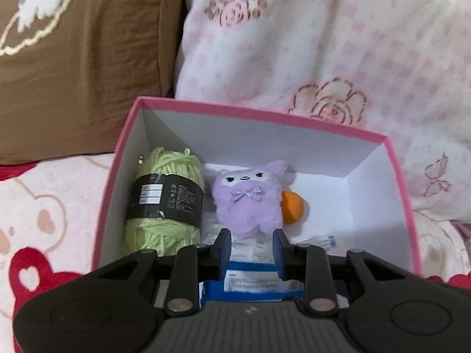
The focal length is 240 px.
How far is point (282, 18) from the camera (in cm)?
20.2
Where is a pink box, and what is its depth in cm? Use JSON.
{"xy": [345, 170], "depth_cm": 32.7}
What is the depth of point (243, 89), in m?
0.256
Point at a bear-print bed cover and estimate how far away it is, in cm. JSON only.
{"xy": [44, 207], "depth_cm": 22.4}
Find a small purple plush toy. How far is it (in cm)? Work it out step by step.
Pixel: (247, 196)
Opposite edges: (216, 209), (281, 195)
Apparent size = sqrt((281 - 216)^2 + (209 - 195)^2) = 66 px
Physical size ≈ 6.6 cm
Depth = focal length * physical size / apparent size = 240 * 6.6 / 66 = 24.0 cm
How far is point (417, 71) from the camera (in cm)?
22.4
